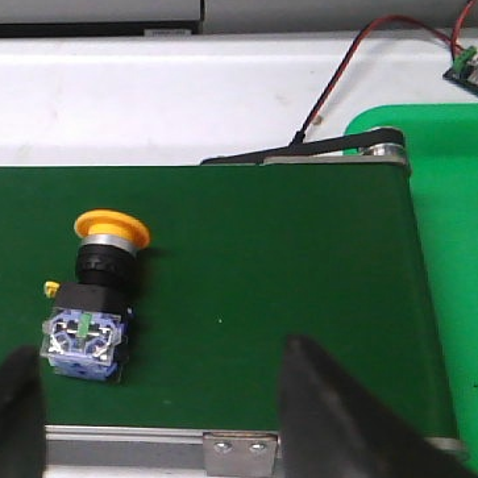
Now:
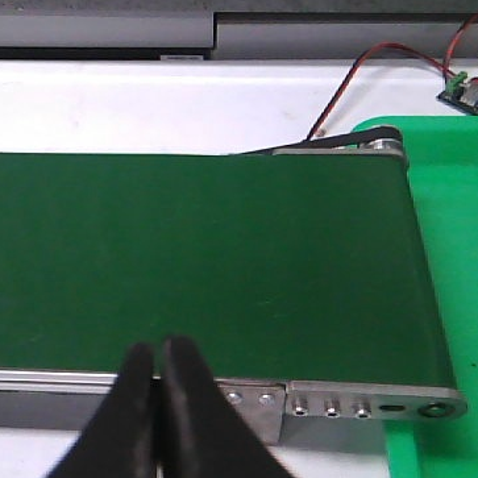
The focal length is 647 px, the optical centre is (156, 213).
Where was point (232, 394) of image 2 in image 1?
[221, 444]
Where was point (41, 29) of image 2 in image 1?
[13, 5]
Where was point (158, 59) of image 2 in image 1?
[142, 35]
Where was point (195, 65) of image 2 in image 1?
[182, 41]
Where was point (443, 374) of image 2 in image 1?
[444, 422]
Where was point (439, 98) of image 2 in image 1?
[445, 76]
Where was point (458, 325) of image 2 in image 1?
[461, 342]
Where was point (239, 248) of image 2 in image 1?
[226, 276]
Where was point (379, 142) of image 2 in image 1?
[380, 147]
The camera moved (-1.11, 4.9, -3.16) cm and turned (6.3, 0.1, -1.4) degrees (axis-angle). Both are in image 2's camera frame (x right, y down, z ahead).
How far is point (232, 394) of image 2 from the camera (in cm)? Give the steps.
Match in image 1: (221, 444)
Lens distortion: small
Corrected for the turn = (221, 444) rotated by (-6.3, -0.1, 1.4) degrees = (216, 529)
Disparity in y = 529 − 394 = 135 px
Pixels from centre = 529 − 213 = 316 px
Depth = (focal length × move down − pixels from centre × move ahead) ÷ disparity = (647 × 4.9 − 316 × (-3.16)) ÷ 135 = (3170.3 − (-998.56)) ÷ 135 = 4168.86 ÷ 135 = 30.9 cm
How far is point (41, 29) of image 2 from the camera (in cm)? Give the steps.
Match in image 1: (13, 5)
Lens distortion: small
Corrected for the turn = (13, 5) rotated by (-6.3, -0.1, 1.4) degrees = (20, 78)
Disparity in y = 78 − 29 = 49 px
Pixels from centre = 78 − 213 = -135 px
Depth = (focal length × move down − pixels from centre × move ahead) ÷ disparity = (647 × 4.9 − (-135) × (-3.16)) ÷ 49 = (3170.3 − 426.6) ÷ 49 = 2743.7 ÷ 49 = 56.0 cm
